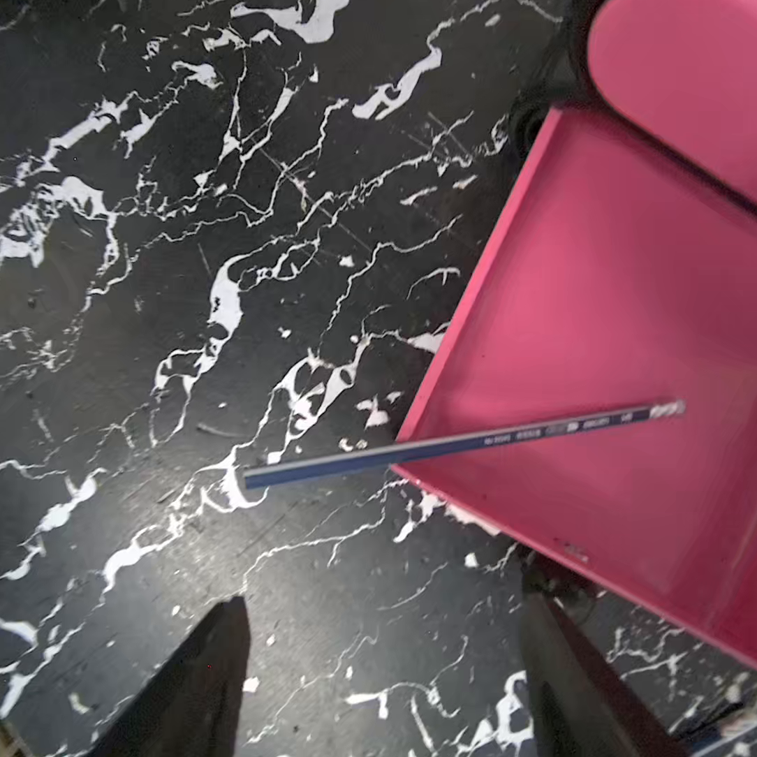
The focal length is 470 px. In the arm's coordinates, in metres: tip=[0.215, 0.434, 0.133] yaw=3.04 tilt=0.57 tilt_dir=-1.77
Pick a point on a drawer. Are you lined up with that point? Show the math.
Drawer: at (609, 281)
Going straight down, the gripper lands at: (372, 506)
Offset right in the picture ≈ 0.106 m
Offset up in the picture ≈ 0.097 m
Picture right, in the arm's axes = (cos(yaw), sin(yaw)) = (cos(3.04), sin(3.04)) = (-0.995, 0.101)
Picture up, in the arm's axes = (-sin(yaw), cos(yaw)) = (-0.101, -0.995)
Move = offset right × picture right + offset up × picture up = 0.106 × (-0.995, 0.101) + 0.097 × (-0.101, -0.995) = (-0.115, -0.086) m
New position = tip + move = (0.215, 0.434) + (-0.115, -0.086) = (0.100, 0.348) m
Length of the move = √((-0.115)² + (-0.086)²) = 0.144 m
Lined up (within 0.02 m)? 0.144 ≥ 0.02, so no
